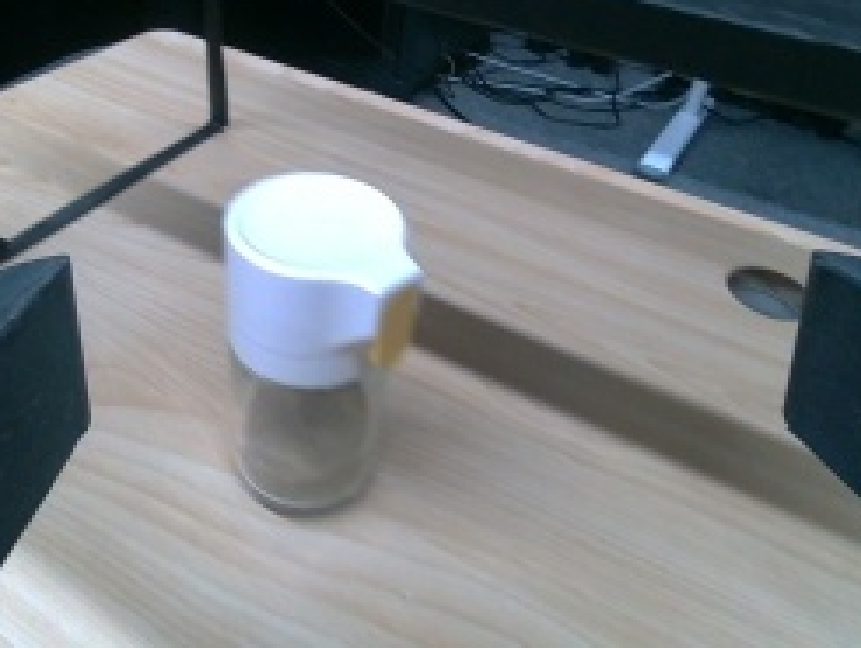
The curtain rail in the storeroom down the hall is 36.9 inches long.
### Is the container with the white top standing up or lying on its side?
Standing upright

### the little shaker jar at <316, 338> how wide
60 mm

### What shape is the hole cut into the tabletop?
Round

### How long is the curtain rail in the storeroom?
The curtain rail in the storeroom is 36.9 inches long.

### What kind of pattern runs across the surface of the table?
Woodgrain

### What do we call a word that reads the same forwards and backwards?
A word that reads the same in both directions is called a palindrome.

